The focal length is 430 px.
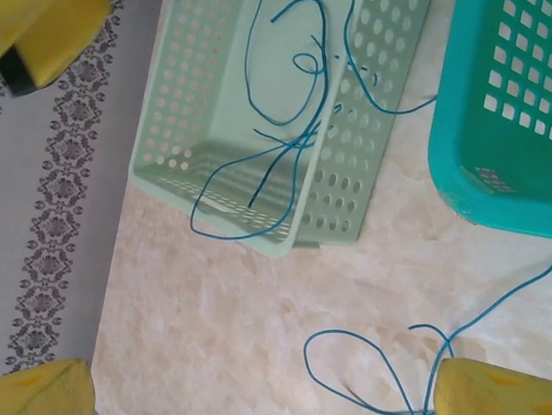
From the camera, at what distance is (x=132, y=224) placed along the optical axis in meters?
0.604

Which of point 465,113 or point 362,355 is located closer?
point 465,113

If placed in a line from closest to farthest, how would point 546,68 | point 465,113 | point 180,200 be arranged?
point 465,113
point 546,68
point 180,200

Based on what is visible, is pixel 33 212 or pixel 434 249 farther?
pixel 33 212

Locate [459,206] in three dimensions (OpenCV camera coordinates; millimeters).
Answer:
(74, 0, 174)

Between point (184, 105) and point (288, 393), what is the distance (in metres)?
0.308

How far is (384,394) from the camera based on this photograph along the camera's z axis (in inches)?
11.71

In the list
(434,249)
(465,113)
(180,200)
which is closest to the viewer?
(465,113)

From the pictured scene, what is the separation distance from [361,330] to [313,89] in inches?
8.22

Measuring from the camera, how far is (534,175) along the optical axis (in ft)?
0.665

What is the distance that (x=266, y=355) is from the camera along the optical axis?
1.256 ft

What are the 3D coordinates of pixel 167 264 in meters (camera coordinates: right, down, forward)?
(-0.134, 0.071, 0.524)

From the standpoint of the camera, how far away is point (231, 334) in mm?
421

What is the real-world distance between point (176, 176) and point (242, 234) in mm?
202

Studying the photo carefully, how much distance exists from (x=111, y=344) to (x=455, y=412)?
0.601 metres

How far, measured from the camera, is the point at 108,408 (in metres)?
0.581

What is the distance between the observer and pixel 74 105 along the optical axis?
633 millimetres

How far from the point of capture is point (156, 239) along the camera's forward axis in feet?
1.805

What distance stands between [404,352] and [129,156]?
554 mm

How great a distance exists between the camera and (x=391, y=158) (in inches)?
12.65

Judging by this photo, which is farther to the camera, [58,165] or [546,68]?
[58,165]

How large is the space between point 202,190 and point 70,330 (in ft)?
1.335

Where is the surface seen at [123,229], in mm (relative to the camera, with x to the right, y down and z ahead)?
(-224, 33, 622)
